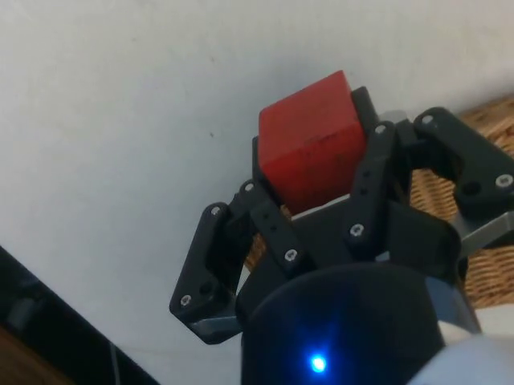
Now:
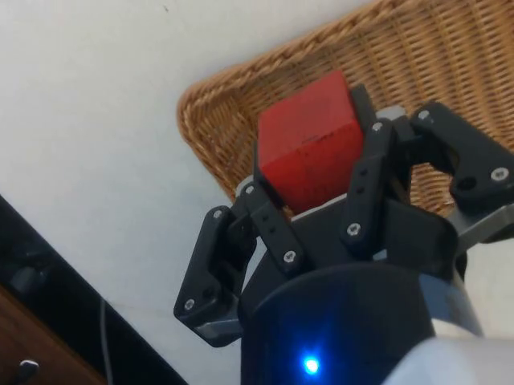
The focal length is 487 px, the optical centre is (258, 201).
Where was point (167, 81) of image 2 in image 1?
[209, 189]
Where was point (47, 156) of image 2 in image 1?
[87, 248]
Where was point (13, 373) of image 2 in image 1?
out of view
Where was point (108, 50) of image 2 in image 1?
[155, 165]
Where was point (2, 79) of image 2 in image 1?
[48, 186]
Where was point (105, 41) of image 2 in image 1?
[152, 158]
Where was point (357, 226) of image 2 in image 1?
moved
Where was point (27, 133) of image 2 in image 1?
[69, 230]
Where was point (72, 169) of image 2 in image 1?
[111, 258]
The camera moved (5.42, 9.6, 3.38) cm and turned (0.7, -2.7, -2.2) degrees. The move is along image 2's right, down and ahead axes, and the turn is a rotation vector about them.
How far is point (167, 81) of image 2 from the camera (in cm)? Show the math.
Match in image 1: (209, 189)
Lens distortion: small
Without the rotation = (209, 189) rotated by (-0.7, 2.7, 2.2) degrees = (232, 194)
Parallax in y = 194 - 81 = 113 px
Pixels from centre = 194 - 201 = -7 px
Depth = (focal length × move down - pixels from centre × move ahead) / parallax = (487 × 9.6 - (-7) × 3.38) / 113 = (4675.2 - (-23.66)) / 113 = 4698.86 / 113 = 41.6 cm
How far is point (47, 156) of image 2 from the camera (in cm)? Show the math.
Match in image 1: (87, 248)
Lens distortion: small
Without the rotation = (87, 248) rotated by (-0.7, 2.7, 2.2) degrees = (110, 247)
Parallax in y = 247 - 156 = 91 px
Pixels from centre = 247 - 201 = 46 px
Depth = (focal length × move down - pixels from centre × move ahead) / parallax = (487 × 9.6 - 46 × 3.38) / 91 = (4675.2 - 155.48) / 91 = 4519.72 / 91 = 49.7 cm
